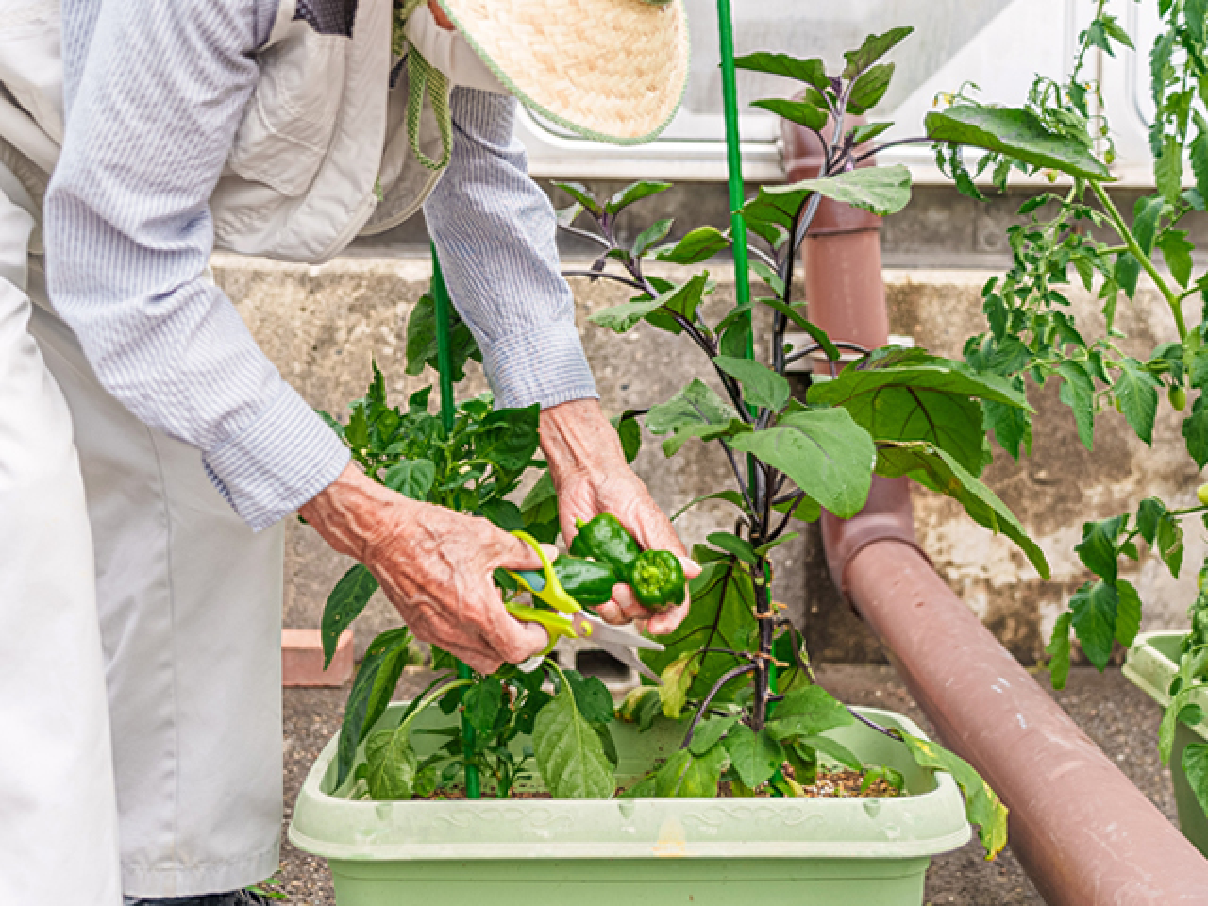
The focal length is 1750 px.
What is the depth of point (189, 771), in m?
1.705
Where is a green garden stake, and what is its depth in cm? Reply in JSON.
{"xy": [448, 419], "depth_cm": 171.8}
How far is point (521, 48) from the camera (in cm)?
138.0
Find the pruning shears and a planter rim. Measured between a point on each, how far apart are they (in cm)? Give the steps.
Pruning shears: pixel (570, 616), depth ~ 152.6 cm
Planter rim: pixel (629, 825), depth ~ 150.5 cm
Offset across the image ~ 18.6 cm
Depth offset = 152.6 - 150.5 = 2.1 cm
Distance = sqrt(offset across the image**2 + depth offset**2) = sqrt(18.6**2 + 2.1**2) = 18.7 cm
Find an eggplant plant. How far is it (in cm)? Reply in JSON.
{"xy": [765, 493], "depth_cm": 167.5}
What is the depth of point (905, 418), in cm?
168.7
